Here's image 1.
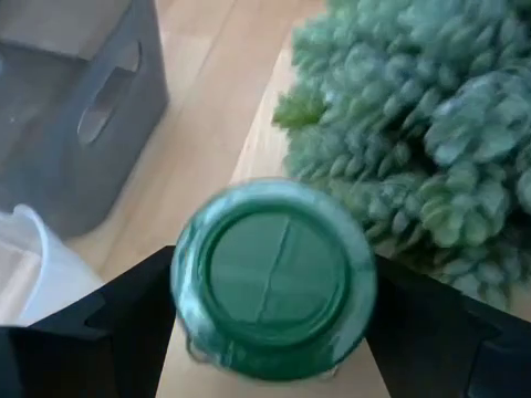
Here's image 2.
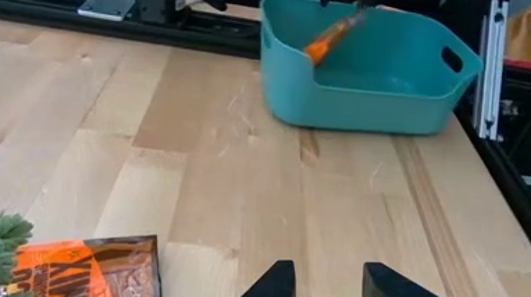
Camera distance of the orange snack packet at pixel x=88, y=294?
roughly 9.3 inches
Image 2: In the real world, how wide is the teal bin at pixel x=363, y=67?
roughly 7.7 inches
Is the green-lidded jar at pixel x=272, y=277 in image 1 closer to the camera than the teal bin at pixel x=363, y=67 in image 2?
yes
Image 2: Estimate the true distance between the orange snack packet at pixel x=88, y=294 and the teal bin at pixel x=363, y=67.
roughly 16.0 inches
